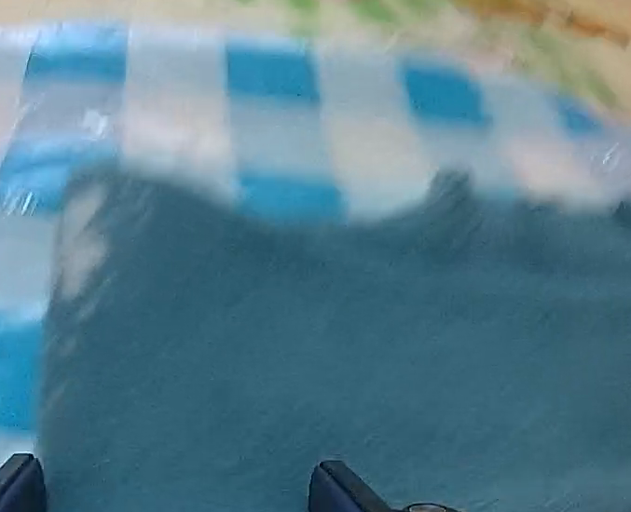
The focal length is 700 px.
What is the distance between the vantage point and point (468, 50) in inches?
19.04

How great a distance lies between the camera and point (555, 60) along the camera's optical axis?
0.540 meters

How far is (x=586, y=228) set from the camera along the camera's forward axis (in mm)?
328

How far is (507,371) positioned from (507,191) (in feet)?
0.531

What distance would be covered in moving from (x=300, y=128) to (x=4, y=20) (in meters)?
0.251

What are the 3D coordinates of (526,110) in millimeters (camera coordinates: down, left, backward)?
(-94, -139, -430)

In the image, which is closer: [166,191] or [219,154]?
[166,191]

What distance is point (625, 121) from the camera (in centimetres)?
49.4

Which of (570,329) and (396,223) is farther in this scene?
(396,223)

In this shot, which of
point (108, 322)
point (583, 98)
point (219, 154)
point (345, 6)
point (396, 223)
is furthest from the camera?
point (345, 6)

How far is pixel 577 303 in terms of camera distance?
0.255 metres

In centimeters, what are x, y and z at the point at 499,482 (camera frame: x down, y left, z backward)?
(5.8, -5.1, -17.4)

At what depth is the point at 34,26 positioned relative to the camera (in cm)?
37.8

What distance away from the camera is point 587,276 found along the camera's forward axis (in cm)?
29.2

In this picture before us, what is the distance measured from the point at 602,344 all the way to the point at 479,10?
0.539 m

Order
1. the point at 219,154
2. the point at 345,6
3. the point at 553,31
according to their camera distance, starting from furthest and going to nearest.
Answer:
1. the point at 553,31
2. the point at 345,6
3. the point at 219,154

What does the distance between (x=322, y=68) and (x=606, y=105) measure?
0.792 ft

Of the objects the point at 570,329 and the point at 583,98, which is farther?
the point at 583,98

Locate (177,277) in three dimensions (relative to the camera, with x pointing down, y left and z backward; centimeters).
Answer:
(0.6, 4.0, -19.8)

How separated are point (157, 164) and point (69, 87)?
7.3 centimetres

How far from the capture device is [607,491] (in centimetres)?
17.6

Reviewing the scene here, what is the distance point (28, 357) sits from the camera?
0.672 ft

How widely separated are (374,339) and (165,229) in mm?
72
